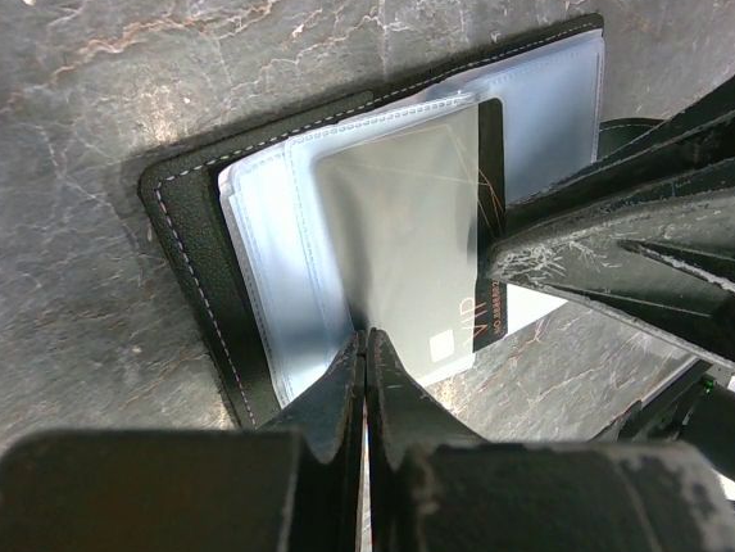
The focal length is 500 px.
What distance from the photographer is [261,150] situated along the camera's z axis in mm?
110

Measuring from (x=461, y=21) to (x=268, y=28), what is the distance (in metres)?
0.058

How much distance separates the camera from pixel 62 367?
10.6 cm

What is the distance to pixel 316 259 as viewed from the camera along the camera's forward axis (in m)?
0.128

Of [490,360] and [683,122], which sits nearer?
[683,122]

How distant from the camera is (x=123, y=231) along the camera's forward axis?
0.341 ft

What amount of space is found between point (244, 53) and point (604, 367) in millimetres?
270

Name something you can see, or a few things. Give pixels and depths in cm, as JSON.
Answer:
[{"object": "dark card", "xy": [491, 202], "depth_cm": 15.2}]

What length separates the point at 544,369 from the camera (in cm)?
24.5

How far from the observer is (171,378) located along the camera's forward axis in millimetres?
123

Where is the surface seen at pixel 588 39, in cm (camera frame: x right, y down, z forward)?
(7.1, -7.6, 16.0)

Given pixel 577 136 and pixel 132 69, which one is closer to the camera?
pixel 132 69

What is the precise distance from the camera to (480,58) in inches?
5.62

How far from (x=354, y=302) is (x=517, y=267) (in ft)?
0.160

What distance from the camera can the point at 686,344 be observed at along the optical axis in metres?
0.142

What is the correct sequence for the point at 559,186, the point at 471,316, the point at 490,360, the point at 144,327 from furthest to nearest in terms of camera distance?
the point at 490,360 > the point at 471,316 > the point at 559,186 > the point at 144,327

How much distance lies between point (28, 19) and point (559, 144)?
0.479ft

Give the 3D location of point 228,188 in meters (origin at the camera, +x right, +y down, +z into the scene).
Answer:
(-0.030, -0.019, 0.108)
